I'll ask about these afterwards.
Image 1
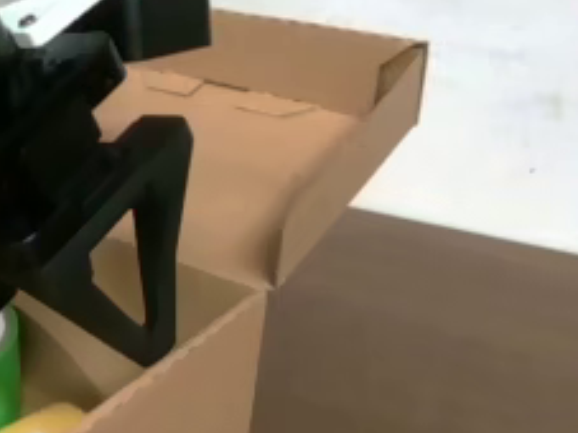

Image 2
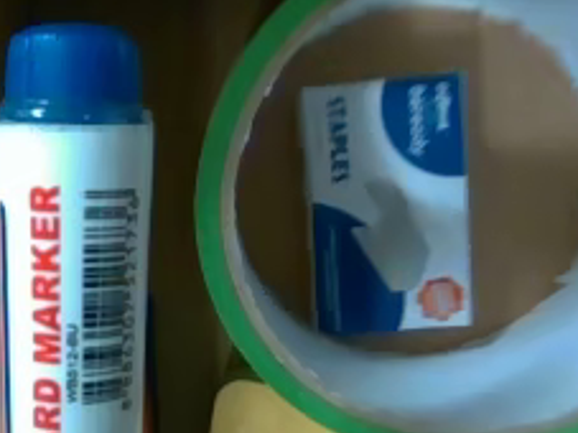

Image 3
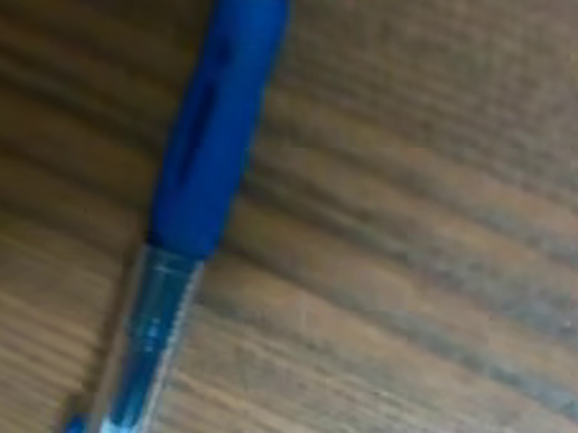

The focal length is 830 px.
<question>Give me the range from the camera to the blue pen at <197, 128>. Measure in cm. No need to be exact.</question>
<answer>Approximately 13 cm.</answer>
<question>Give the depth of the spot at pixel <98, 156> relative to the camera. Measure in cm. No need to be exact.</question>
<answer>Approximately 14 cm.</answer>
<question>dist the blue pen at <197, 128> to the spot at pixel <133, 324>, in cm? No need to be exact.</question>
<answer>My estimate is 3 cm.</answer>
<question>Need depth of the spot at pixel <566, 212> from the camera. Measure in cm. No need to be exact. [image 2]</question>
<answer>About 19 cm from the camera.</answer>
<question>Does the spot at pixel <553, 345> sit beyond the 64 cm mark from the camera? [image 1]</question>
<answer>no</answer>
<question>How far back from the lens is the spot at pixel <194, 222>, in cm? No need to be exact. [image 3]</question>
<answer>It's about 13 cm away.</answer>
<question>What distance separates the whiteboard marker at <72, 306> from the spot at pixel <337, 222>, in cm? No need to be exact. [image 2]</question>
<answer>Roughly 11 cm in a straight line.</answer>
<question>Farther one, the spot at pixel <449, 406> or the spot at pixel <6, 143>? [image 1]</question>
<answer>The spot at pixel <449, 406> is deeper.</answer>
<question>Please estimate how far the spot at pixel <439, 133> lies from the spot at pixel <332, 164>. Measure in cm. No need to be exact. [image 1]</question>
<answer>~27 cm</answer>
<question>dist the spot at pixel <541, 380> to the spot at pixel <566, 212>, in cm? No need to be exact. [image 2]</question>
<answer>Just about 4 cm.</answer>
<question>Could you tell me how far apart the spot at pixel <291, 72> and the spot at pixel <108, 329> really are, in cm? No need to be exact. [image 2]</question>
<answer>They're about 11 cm apart.</answer>
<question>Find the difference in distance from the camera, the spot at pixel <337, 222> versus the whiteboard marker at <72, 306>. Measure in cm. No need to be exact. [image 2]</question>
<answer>10 cm, approximately.</answer>
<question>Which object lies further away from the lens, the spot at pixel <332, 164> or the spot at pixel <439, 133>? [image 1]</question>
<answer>My answer is the spot at pixel <439, 133>.</answer>
